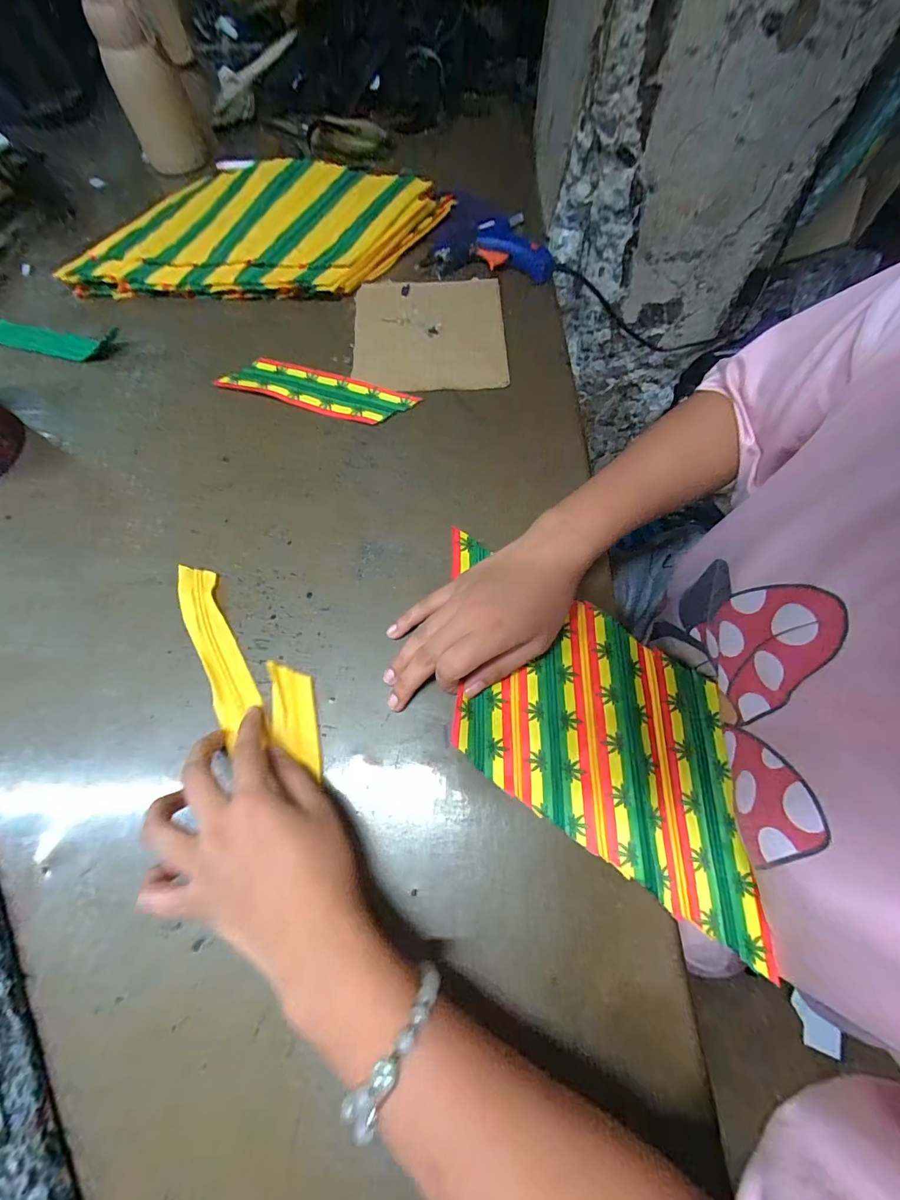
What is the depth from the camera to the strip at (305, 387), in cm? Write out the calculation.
Edges: (215, 382), (421, 400)
True size across the line of sight ~ 20.0 cm
Size in the image = sqrt((421 - 215)**2 + (400 - 382)**2) = 207 px
Focal length ~ 440 px
Depth = focal length * true size / size in the image = 440 * 20.0 / 207 = 42.5 cm
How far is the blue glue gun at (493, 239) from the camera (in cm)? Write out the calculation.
Edges: (430, 251), (556, 260)
True size across the line of sight ~ 14.4 cm
Size in the image = sqrt((556 - 430)**2 + (260 - 251)**2) = 126 px
Depth = focal length * true size / size in the image = 440 * 14.4 / 126 = 50.3 cm
